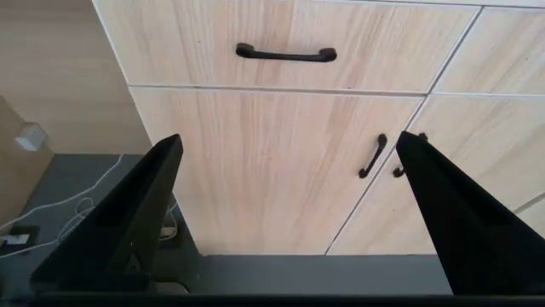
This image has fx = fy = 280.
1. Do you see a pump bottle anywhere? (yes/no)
no
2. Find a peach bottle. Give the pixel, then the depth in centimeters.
No peach bottle in view, so I can't say.
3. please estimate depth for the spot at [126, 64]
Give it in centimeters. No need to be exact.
~34 centimetres
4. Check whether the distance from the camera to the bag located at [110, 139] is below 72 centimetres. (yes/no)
I can't find the bag in this picture.
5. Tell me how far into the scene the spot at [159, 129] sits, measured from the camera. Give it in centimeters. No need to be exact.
~45 centimetres
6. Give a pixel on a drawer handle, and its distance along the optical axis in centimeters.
[285, 54], 34 centimetres
